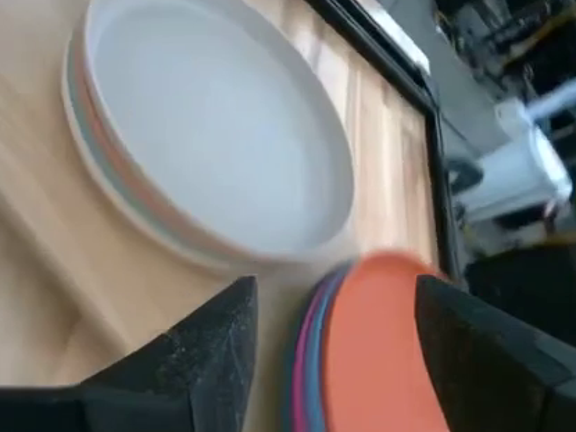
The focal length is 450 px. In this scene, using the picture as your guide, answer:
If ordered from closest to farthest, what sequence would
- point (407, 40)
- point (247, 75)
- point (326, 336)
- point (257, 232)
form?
point (326, 336), point (257, 232), point (247, 75), point (407, 40)

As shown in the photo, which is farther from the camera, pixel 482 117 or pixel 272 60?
pixel 482 117

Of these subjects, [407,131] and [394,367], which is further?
[407,131]

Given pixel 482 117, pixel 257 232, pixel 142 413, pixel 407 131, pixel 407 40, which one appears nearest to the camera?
pixel 142 413

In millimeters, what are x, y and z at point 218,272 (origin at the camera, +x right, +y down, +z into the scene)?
(-39, 32, 256)

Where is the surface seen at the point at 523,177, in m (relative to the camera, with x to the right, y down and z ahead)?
(1.242, -0.205, 2.325)

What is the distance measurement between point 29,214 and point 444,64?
342.9 cm

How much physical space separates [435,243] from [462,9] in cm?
378.6

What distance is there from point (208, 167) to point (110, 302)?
10.4cm

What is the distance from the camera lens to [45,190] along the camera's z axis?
8.06 inches

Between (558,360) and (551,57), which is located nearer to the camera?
(558,360)

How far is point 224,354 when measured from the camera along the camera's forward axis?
7.4cm

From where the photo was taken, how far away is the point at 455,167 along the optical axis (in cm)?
63.1

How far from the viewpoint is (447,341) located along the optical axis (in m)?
0.086

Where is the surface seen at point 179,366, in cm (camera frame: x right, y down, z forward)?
(-1.5, 2.1, 6.4)

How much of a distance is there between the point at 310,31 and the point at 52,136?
380mm

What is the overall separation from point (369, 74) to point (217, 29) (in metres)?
0.344

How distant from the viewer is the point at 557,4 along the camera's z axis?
3.382 meters

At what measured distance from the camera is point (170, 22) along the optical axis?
270 millimetres

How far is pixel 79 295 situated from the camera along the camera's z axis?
0.663 feet

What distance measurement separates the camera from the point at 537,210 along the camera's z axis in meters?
2.598

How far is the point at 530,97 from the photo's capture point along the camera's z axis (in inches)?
156.68

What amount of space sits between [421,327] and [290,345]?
176 mm
